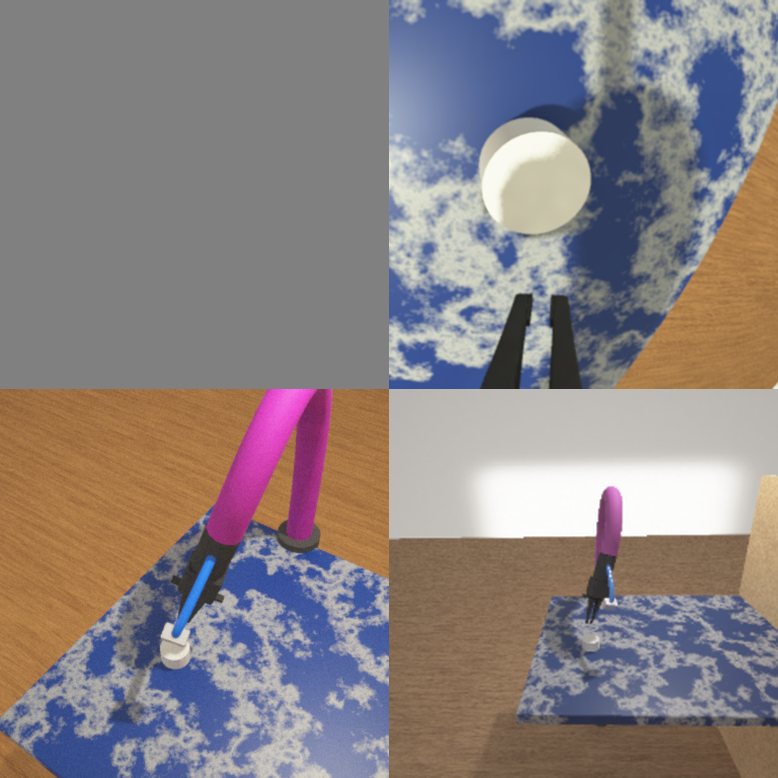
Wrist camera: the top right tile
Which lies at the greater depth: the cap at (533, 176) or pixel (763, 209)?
pixel (763, 209)
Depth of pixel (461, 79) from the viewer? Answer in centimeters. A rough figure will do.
around 14 cm
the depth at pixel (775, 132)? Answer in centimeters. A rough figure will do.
around 124 cm
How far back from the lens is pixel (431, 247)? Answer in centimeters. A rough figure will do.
around 18 cm
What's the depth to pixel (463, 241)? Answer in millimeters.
around 181 mm
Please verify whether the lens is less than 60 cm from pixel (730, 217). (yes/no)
no
